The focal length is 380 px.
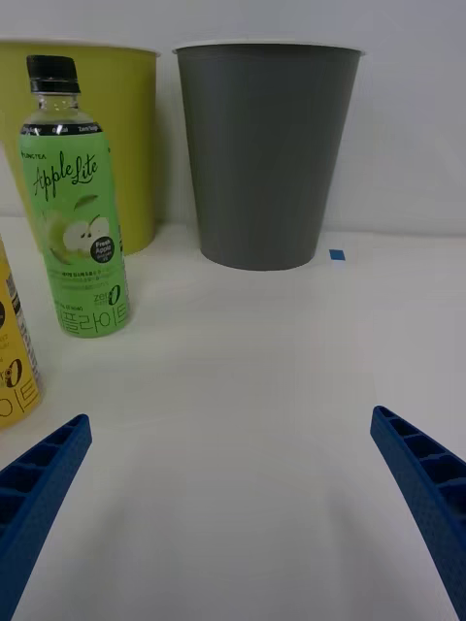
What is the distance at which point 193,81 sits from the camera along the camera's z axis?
0.379 metres

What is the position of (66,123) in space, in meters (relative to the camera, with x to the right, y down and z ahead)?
(-0.110, -0.126, 0.252)

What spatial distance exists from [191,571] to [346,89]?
0.419 meters

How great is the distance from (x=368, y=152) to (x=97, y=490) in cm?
53.8

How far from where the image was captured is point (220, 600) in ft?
0.526

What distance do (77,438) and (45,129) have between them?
211 mm

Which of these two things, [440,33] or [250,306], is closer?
[250,306]

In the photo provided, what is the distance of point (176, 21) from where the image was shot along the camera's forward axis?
478 millimetres

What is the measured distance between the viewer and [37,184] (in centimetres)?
26.1

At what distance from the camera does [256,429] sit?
24.3cm

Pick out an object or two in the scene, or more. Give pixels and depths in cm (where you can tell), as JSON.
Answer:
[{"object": "green bottle", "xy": [74, 199], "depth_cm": 26.9}, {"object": "yellow-orange bottle", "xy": [13, 359]}, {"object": "gray bin", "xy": [263, 156], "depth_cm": 38.7}]

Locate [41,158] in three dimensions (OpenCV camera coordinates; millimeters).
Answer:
(-127, -102, 252)

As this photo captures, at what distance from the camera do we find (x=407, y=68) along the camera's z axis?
19.01 inches

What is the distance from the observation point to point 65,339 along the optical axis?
32.6 centimetres

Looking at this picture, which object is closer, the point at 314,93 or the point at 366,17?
the point at 314,93

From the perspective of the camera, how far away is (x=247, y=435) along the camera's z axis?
0.784ft

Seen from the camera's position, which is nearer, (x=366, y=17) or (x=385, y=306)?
(x=385, y=306)

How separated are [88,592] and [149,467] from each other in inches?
2.57
